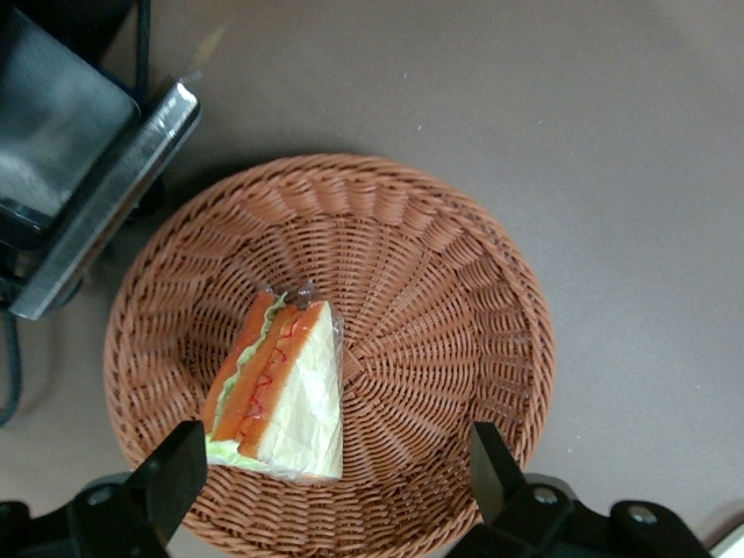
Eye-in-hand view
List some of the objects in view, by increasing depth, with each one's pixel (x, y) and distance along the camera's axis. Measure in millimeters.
wrapped sandwich: [272, 406]; 232 mm
brown wicker basket: [448, 326]; 329 mm

